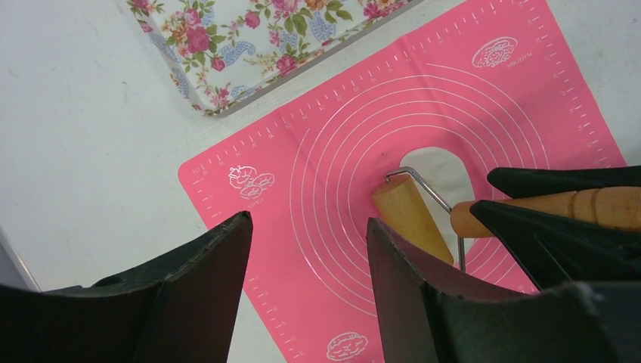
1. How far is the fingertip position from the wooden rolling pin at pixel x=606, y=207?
About 0.161 meters
